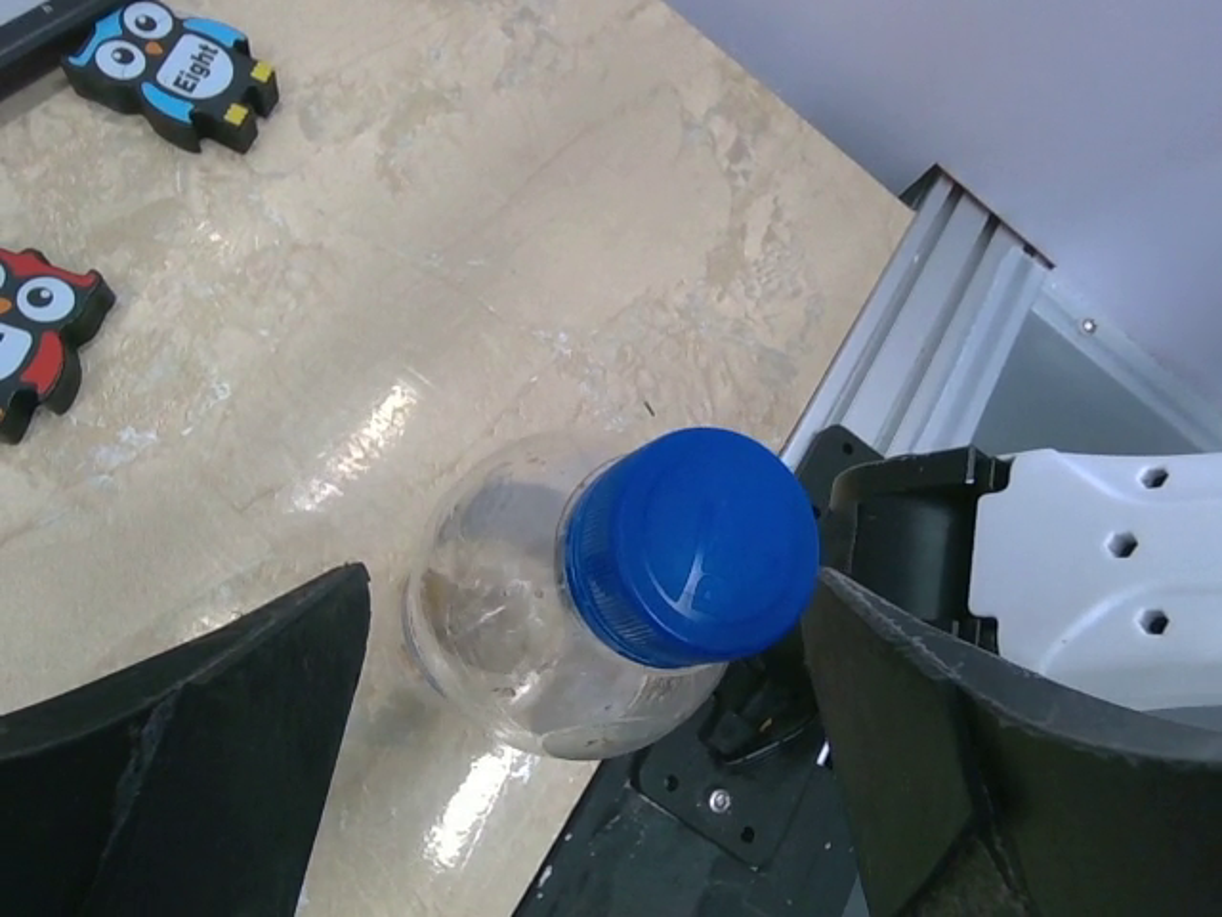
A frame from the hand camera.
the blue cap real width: 1.3 inches
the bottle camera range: 3.7 inches
